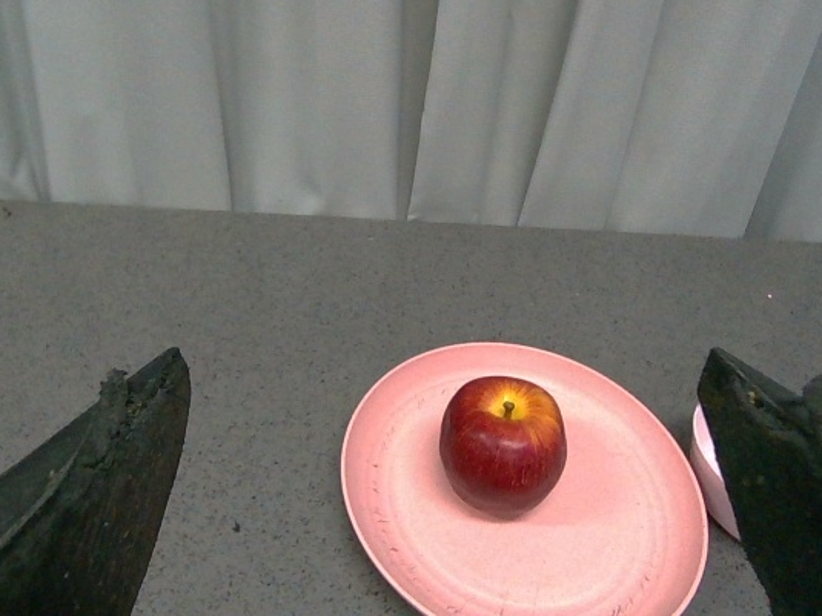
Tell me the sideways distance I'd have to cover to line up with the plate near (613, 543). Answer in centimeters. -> 13.3 cm right
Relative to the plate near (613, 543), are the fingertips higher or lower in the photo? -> higher
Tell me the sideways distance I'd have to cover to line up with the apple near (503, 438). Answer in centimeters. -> 6.0 cm right
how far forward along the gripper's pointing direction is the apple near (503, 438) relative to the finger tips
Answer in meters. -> 0.172 m
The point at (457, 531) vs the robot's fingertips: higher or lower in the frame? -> lower
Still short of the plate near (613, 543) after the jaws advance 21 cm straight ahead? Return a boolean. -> false
